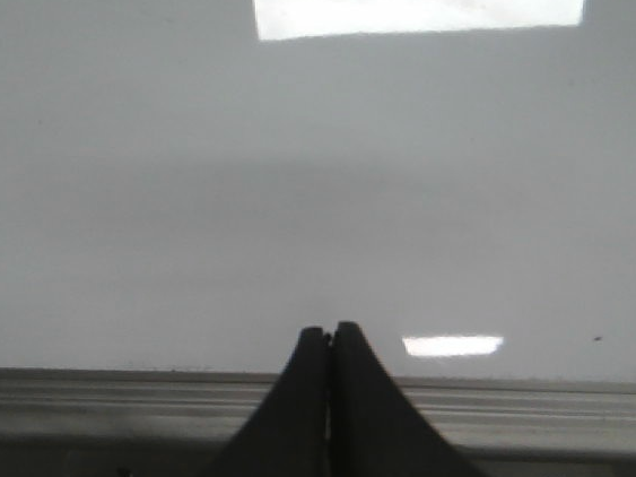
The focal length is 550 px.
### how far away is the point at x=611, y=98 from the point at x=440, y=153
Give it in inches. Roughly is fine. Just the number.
2

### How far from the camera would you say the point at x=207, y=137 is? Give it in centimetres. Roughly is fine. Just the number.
17

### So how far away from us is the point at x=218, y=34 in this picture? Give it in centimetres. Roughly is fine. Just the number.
17

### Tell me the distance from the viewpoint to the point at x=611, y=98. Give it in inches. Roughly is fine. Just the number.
7

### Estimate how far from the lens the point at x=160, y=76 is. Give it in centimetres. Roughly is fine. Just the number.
17

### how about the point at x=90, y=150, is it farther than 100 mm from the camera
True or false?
true

